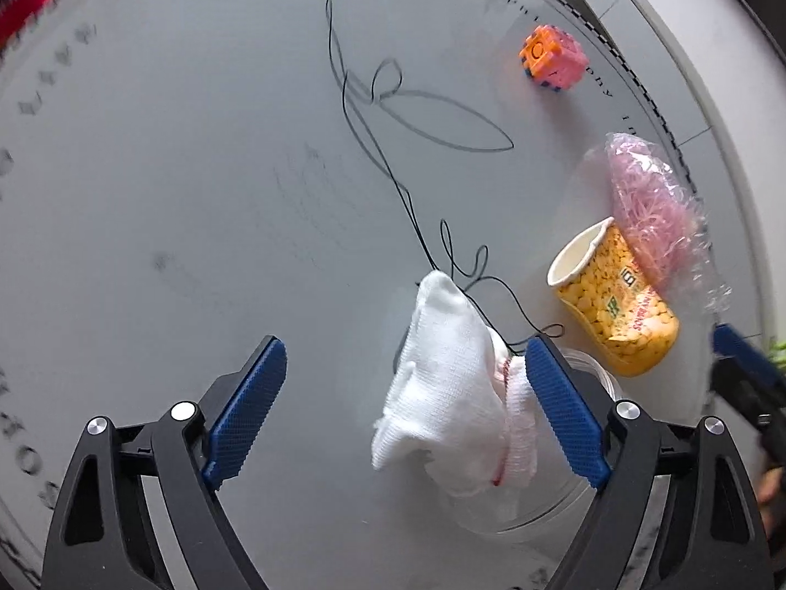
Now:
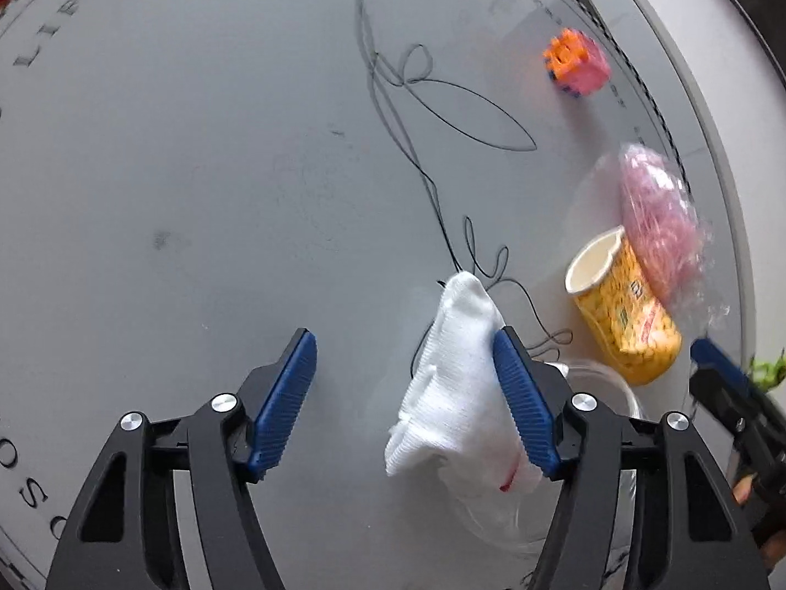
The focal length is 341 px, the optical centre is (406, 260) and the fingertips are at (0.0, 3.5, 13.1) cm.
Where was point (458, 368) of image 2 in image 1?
[433, 361]
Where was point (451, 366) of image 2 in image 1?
[427, 359]
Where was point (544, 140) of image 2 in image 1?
[523, 138]
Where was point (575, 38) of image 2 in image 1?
[547, 32]
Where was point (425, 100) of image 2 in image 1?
[397, 112]
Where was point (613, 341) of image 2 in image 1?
[601, 331]
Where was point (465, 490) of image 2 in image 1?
[455, 483]
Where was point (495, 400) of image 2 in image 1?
[474, 391]
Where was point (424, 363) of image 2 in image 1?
[403, 359]
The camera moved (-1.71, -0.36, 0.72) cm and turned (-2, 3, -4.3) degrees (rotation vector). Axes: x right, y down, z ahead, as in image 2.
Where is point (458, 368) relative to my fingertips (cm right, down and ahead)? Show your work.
In image 1: (433, 361)
Lens distortion: small
Corrected for the turn = (433, 361) rotated by (2, -3, 4.3) degrees = (408, 349)
Shift in x = 408 - 458 = -50 px
Pixels from centre = 408 - 406 = 2 px
Depth = (focal length · move right - pixels from centre · move ahead) / shift = (341 · (-1.71) - 2 · 0.72) / (-50) = (-583.11 - 1.44) / (-50) = -584.55 / (-50) = 11.7 cm
Right of the camera ≈ 1.9 cm
Down from the camera ≈ 3.9 cm
Offset = (right, down, depth) - fingertips = (1.9, 3.9, 11.7) - (0.0, 3.5, 13.1) = (1.9, 0.4, -1.4) cm
Is that point where the fingertips would close? yes
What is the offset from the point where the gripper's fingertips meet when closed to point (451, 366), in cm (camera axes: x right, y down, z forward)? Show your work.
In image 1: (427, 359)
Lens distortion: small
Corrected for the turn = (427, 359) rotated by (2, -3, 4.3) degrees = (402, 347)
Shift in x = 402 - 451 = -49 px
Pixels from centre = 402 - 406 = -4 px
Depth = (focal length · move right - pixels from centre · move ahead) / shift = (341 · (-1.71) - (-4) · 0.72) / (-49) = (-583.11 - (-2.88)) / (-49) = -580.23 / (-49) = 11.8 cm
Right of the camera = (x - centre x) · depth / focal length = (451 - 406) · 11.8 / 341 = 1.6 cm
Down from the camera = (y - centre y) · depth / focal length = (366 - 260) · 11.8 / 341 = 3.7 cm
Offset = (right, down, depth) - fingertips = (1.6, 3.7, 11.8) - (0.0, 3.5, 13.1) = (1.6, 0.2, -1.3) cm
Is that point where the fingertips would close? yes
